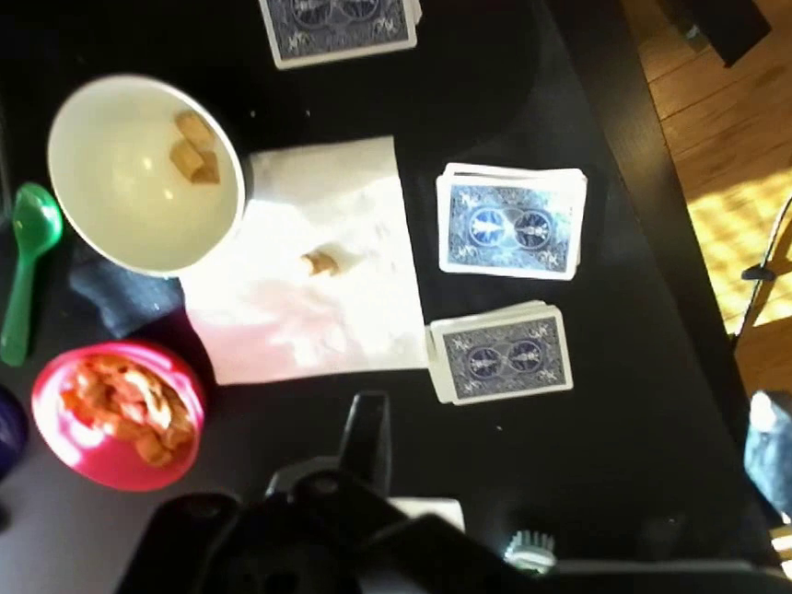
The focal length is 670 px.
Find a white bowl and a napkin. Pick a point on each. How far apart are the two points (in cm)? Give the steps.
White bowl: at (137, 176), depth: about 43.7 cm
Napkin: at (304, 340), depth: about 49.5 cm
Difference in the image plane: about 14.3 cm
Depth difference = 49.5 - 43.7 = 5.8 cm
Distance = sqrt(difference in the image plane^2 + depth difference^2) = sqrt(14.3^2 + 5.8^2) = 15.4 cm
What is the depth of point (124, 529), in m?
0.609
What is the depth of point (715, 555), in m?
0.537
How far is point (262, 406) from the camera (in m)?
0.525
